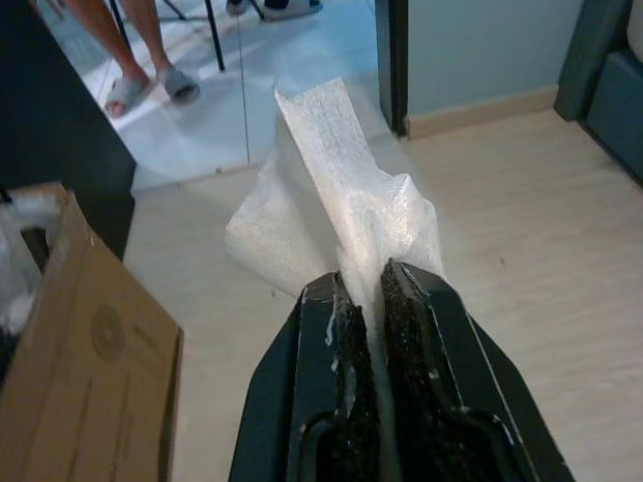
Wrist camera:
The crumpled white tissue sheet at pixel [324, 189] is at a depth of 0.10 m.
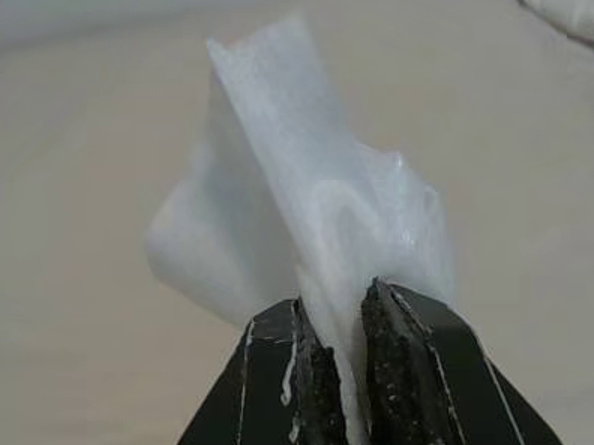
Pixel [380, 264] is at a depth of 0.10 m.
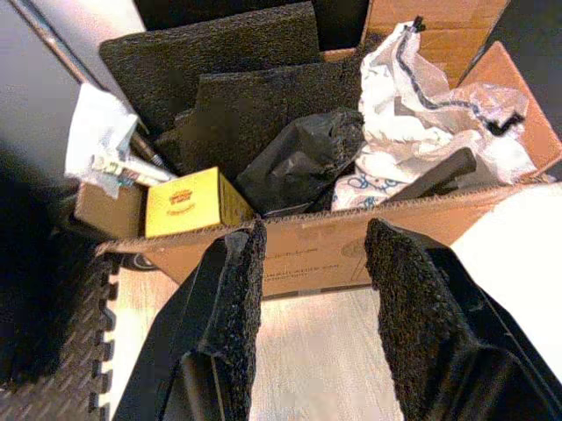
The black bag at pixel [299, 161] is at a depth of 0.47 m.
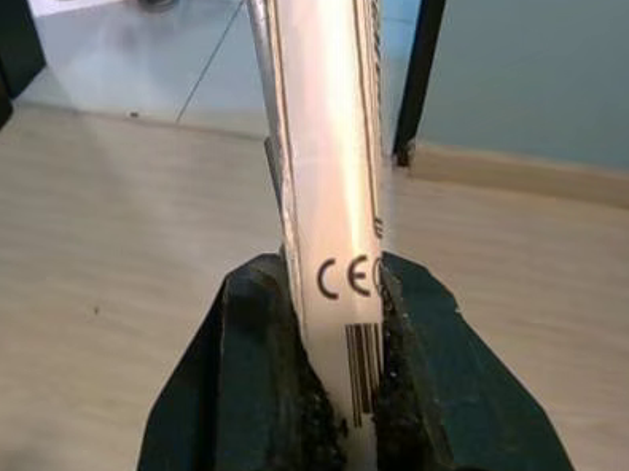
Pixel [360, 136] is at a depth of 0.07 m.
